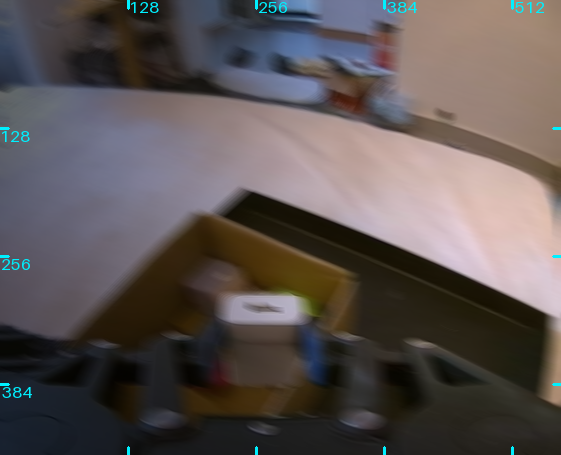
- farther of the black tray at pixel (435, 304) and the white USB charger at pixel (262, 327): the black tray
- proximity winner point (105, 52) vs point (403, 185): point (403, 185)
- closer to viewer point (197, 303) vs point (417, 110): point (197, 303)
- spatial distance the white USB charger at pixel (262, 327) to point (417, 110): 155.8 centimeters
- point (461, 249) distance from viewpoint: 39.0 centimeters
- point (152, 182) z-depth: 50.3 centimeters
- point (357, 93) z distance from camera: 141.4 centimeters
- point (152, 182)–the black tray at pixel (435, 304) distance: 43.6 centimeters
